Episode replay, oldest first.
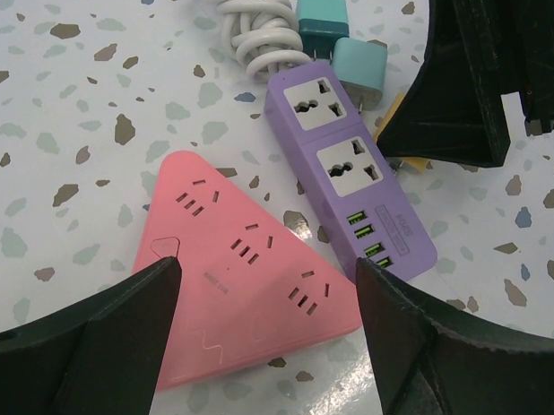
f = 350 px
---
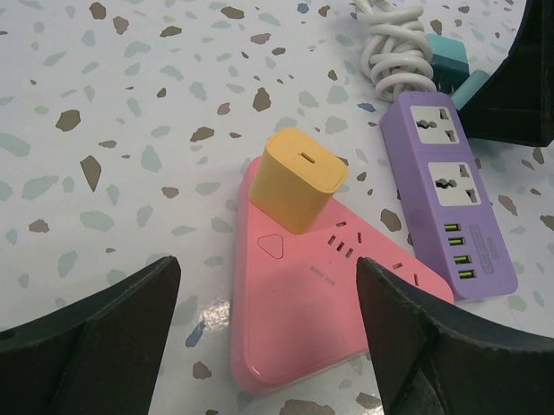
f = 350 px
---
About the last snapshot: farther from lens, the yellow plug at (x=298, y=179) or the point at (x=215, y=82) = The point at (x=215, y=82).
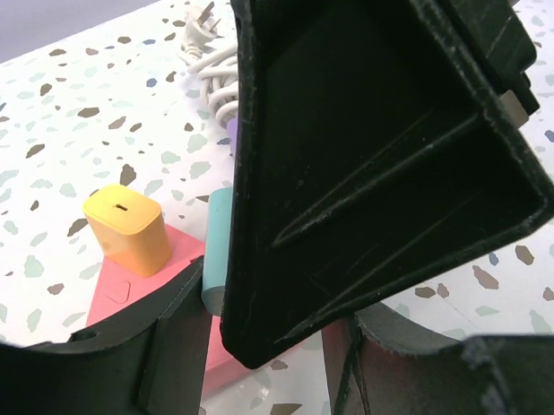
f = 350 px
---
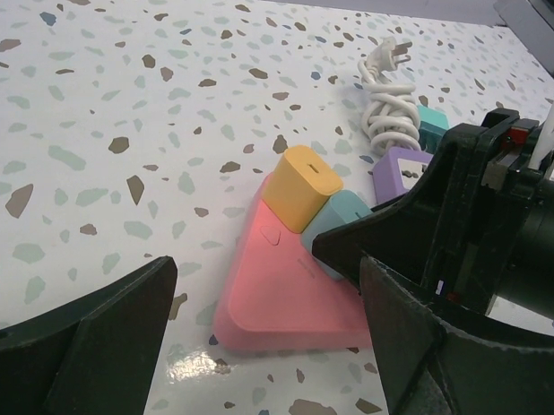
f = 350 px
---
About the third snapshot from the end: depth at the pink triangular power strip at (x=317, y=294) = 18.2 cm.
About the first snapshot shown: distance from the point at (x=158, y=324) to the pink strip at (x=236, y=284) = 6.6 cm.
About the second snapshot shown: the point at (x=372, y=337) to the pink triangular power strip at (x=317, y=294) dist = 6.1 cm.
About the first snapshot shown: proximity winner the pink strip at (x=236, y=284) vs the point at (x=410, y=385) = The point at (x=410, y=385).
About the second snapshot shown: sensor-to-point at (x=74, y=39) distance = 27.4 cm.
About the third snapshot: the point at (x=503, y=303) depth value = 23.3 cm.
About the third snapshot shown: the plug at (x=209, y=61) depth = 30.8 cm.
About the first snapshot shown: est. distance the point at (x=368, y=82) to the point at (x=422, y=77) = 8.1 cm.
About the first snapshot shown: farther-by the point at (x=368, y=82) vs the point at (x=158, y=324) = 12.9 cm.
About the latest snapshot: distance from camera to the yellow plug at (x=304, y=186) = 21.5 cm.
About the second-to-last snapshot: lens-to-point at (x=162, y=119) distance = 34.7 cm.
